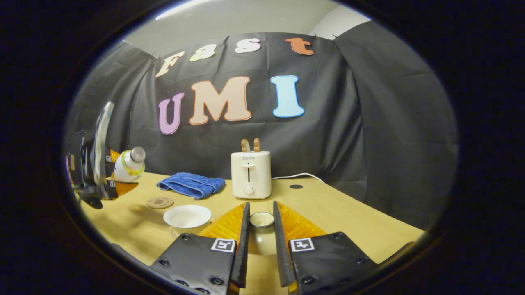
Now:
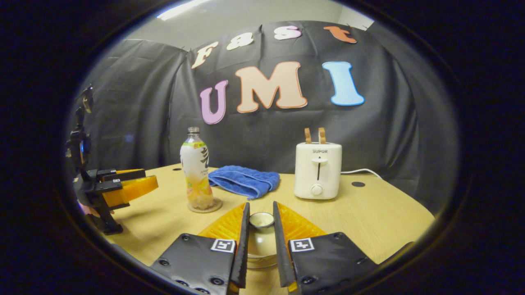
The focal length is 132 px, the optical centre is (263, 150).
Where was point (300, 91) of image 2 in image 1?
[246, 105]
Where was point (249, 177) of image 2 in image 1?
[196, 181]
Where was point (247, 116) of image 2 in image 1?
[198, 128]
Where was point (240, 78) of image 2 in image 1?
[194, 91]
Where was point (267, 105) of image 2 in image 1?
[216, 118]
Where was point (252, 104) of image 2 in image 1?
[203, 116]
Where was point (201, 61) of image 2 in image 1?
[164, 71]
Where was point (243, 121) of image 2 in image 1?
[195, 132]
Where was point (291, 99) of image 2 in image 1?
[237, 112]
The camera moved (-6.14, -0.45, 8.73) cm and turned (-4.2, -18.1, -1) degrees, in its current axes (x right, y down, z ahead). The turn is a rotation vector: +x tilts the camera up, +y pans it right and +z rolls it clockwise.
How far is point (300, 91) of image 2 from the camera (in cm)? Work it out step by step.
Match in image 1: (246, 105)
Lens distortion: too large to triangulate
Depth by eye ~ 57.8 cm
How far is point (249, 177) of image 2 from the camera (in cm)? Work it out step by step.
Match in image 1: (196, 181)
Lens distortion: too large to triangulate
Depth by eye ~ 46.2 cm
